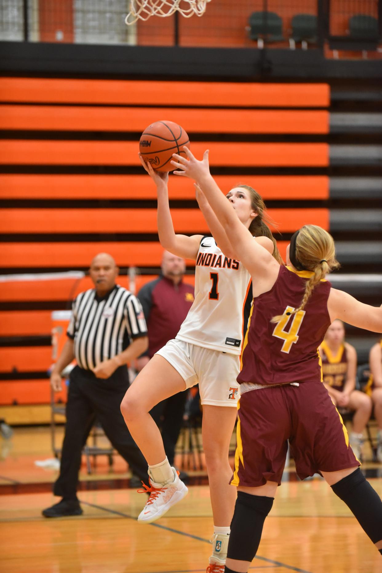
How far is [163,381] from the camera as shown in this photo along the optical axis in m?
6.81

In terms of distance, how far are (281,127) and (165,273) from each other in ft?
23.4

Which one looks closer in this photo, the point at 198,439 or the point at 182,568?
the point at 182,568

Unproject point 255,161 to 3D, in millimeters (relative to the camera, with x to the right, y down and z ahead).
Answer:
(908, -1752, 19828)

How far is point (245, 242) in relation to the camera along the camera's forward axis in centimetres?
574

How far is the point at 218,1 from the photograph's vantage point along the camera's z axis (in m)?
19.1

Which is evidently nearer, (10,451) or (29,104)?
(10,451)

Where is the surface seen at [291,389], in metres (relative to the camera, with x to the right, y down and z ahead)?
(0.40, 0.41, 5.67)

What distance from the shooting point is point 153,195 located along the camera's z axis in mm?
19453

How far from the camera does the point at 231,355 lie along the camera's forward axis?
7.11m

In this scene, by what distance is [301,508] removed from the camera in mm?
10375

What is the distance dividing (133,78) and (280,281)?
45.8 ft

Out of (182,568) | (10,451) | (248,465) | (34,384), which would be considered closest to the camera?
(248,465)

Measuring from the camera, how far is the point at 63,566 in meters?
7.51

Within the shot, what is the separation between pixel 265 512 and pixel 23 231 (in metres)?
13.7

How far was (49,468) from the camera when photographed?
13.7 meters

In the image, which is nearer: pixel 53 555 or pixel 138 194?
pixel 53 555

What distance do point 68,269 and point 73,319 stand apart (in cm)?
849

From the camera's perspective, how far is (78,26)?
61.5 ft

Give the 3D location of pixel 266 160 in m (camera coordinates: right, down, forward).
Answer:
(1.06, -1.76, 19.84)

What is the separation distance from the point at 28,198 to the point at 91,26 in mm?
2457

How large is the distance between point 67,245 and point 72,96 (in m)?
2.00

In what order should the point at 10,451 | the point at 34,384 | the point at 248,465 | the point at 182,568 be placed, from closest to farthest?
the point at 248,465 < the point at 182,568 < the point at 10,451 < the point at 34,384
